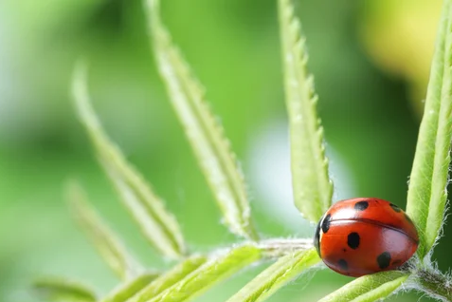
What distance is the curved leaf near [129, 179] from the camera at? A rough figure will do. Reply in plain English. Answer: 8 centimetres.
